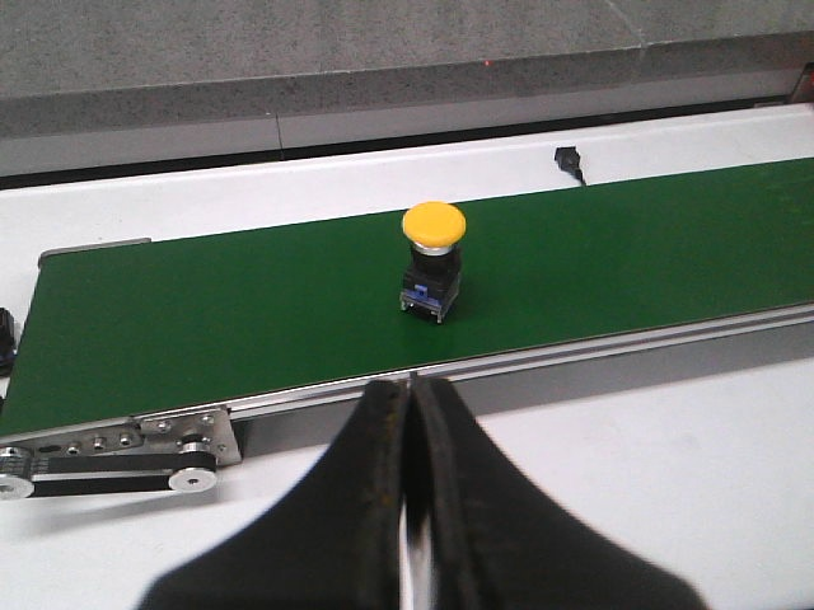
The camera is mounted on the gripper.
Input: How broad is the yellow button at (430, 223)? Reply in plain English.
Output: The true width of the yellow button at (430, 223) is 4 centimeters.
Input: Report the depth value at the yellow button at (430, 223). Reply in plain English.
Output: The yellow button at (430, 223) sits 36 centimeters from the camera.
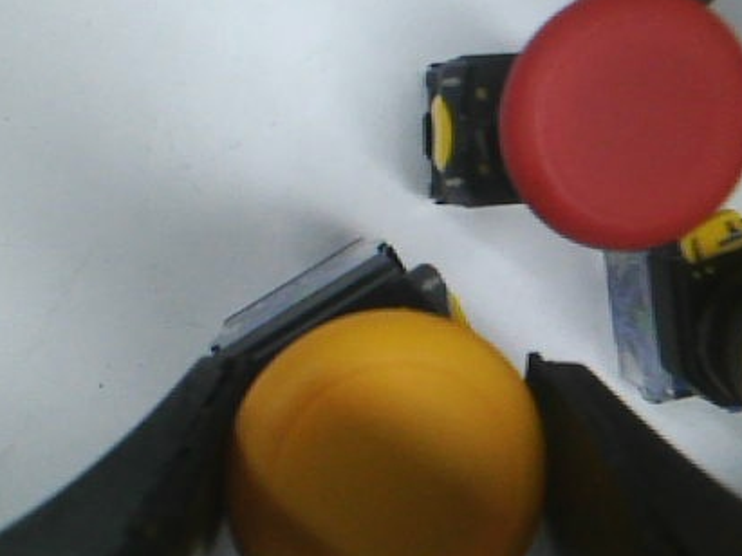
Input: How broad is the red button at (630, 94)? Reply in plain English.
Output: The true width of the red button at (630, 94) is 4 centimeters.
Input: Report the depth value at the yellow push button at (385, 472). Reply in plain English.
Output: The yellow push button at (385, 472) sits 10 centimeters from the camera.
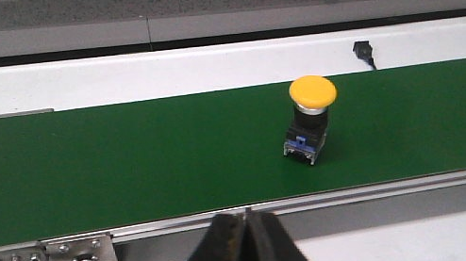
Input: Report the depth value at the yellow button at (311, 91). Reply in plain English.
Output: The yellow button at (311, 91) sits 37 centimeters from the camera.
